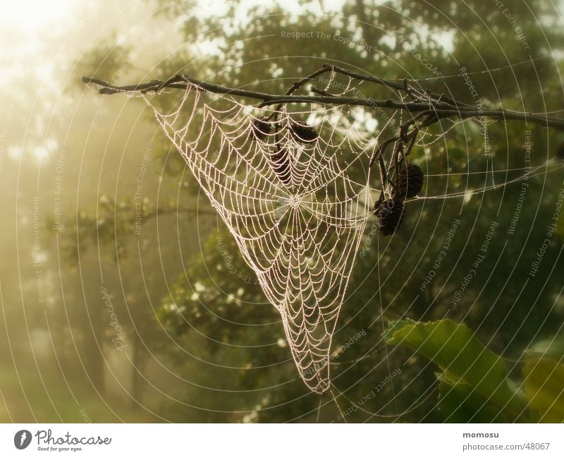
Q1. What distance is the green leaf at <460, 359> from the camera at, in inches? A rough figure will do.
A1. Estimated at 15 inches.

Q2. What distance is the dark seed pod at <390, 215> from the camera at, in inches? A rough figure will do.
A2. Estimated at 14 inches.

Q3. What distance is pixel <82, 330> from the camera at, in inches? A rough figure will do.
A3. Estimated at 19 inches.

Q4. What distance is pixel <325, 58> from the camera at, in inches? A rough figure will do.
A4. Estimated at 21 inches.

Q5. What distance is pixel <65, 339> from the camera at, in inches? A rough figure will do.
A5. Estimated at 19 inches.

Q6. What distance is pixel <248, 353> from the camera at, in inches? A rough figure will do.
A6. Estimated at 21 inches.

